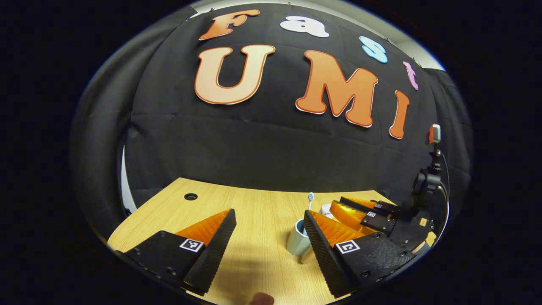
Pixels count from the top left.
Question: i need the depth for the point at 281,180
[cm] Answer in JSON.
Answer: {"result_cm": 58.6}

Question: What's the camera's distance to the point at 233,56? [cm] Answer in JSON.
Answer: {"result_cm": 41.9}

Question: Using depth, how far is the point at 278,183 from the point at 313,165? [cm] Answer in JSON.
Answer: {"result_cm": 17.5}

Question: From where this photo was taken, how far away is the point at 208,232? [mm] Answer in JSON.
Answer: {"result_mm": 90}

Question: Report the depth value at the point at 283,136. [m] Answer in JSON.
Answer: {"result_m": 0.528}

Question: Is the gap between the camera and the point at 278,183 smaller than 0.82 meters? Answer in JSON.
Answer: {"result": true}

